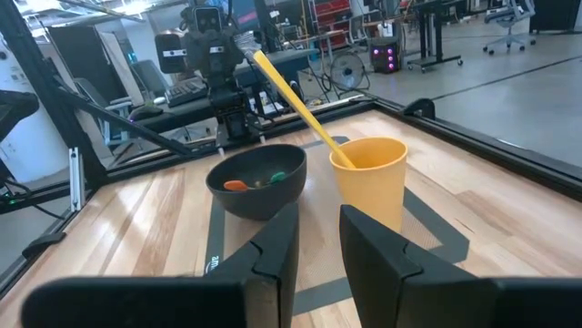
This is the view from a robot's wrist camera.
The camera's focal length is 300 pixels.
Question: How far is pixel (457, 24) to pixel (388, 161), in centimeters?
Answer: Approximately 706 centimeters.

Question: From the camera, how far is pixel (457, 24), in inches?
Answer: Close to 233 inches.

